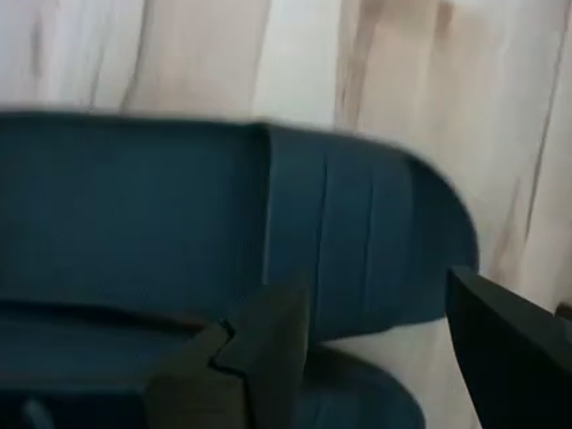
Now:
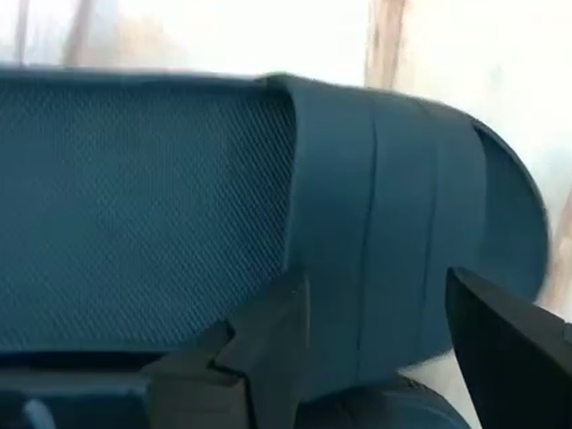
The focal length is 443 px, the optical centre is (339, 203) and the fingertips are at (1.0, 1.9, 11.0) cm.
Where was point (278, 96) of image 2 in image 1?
[262, 136]
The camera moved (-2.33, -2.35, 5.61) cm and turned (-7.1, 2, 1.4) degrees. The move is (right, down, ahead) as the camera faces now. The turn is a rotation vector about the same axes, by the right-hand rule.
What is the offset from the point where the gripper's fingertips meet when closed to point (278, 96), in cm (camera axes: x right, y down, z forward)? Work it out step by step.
In image 1: (262, 136)
Lens distortion: small
Without the rotation = (262, 136) rotated by (7.1, -2, -1.4) degrees = (241, 80)
Shift in x = 241 − 278 = -37 px
Pixels from centre = 241 − 339 = -98 px
Depth = (focal length × move right − pixels from centre × move ahead) / shift = (443 × (-2.33) − (-98) × 5.61) / (-37) = (-1032.19 − (-549.78)) / (-37) = -482.41 / (-37) = 13.0 cm
Right of the camera = (x − centre x) × depth / focal length = (278 − 339) × 13.0 / 443 = -1.8 cm
Down from the camera = (y − centre y) × depth / focal length = (96 − 203) × 13.0 / 443 = -3.1 cm
Offset = (right, down, depth) − fingertips = (-1.8, -3.1, 13.0) − (1.0, 1.9, 11.0) = (-2.8, -5.0, 2.0) cm
Between the fingers? no
